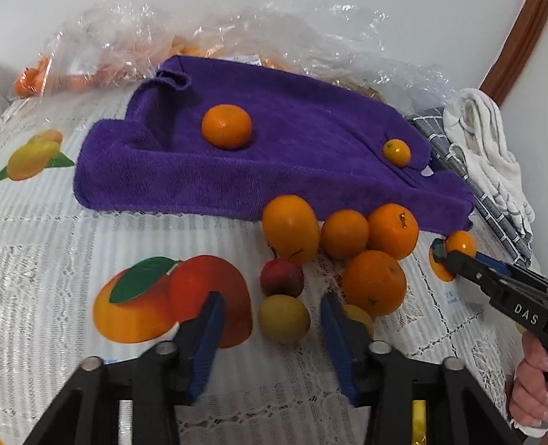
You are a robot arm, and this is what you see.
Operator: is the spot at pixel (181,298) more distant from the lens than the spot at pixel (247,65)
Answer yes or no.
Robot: no
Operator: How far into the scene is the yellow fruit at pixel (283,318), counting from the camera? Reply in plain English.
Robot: I'd estimate 11.3 cm.
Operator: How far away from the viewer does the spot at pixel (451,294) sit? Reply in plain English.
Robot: Close to 18.2 cm.
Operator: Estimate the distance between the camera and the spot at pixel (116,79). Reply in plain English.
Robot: 21.6 cm or so.
